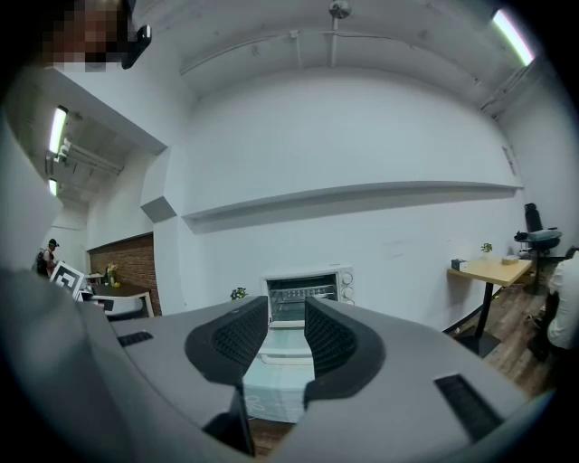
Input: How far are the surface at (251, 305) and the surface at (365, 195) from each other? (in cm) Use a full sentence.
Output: The surface at (251, 305) and the surface at (365, 195) sit about 109.9 centimetres from each other.
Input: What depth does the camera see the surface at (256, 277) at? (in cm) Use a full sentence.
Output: The distance between the lens and the surface at (256, 277) is 99.4 centimetres.
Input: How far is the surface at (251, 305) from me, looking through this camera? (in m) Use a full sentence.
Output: The estimated depth of the surface at (251, 305) from the camera is 0.089 metres.
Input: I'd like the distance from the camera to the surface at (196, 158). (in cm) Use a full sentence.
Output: Relative to the camera, the surface at (196, 158) sits at a depth of 103.6 centimetres.
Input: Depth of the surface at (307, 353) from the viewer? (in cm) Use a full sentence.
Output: From the viewpoint of this photo, the surface at (307, 353) is 36.3 centimetres away.
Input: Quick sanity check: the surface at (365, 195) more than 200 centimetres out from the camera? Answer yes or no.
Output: no
